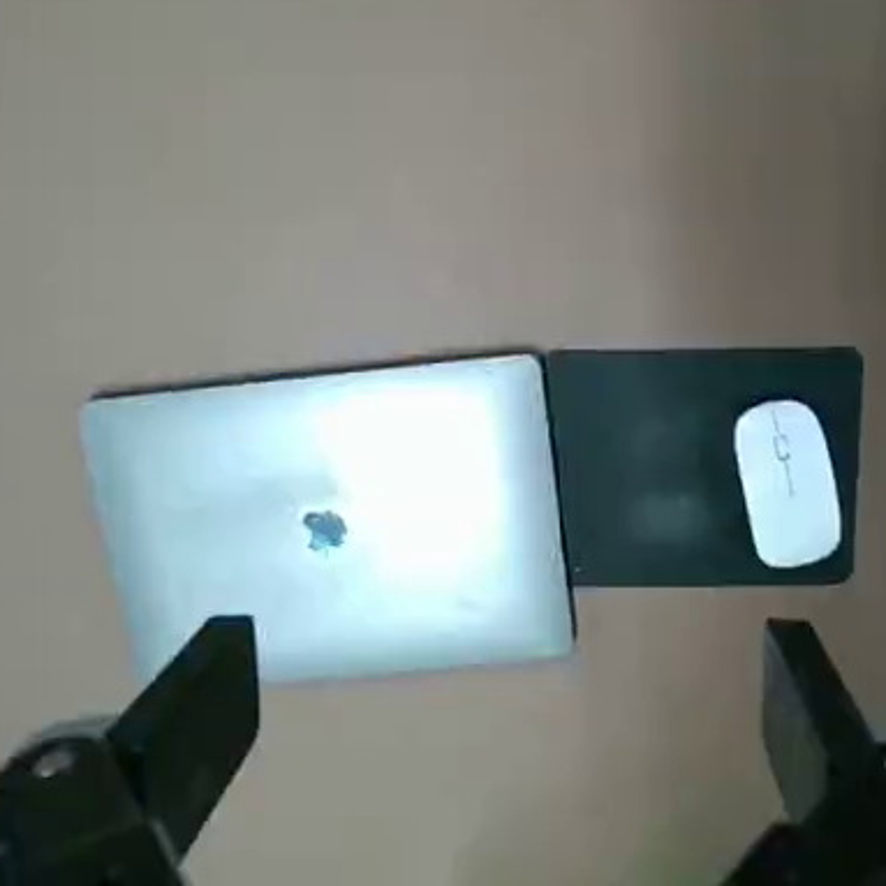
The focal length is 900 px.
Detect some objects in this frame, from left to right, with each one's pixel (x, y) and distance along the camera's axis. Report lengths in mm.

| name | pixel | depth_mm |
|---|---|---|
| silver laptop | [405, 517] | 588 |
| black mouse pad | [651, 493] | 593 |
| white computer mouse | [783, 456] | 564 |

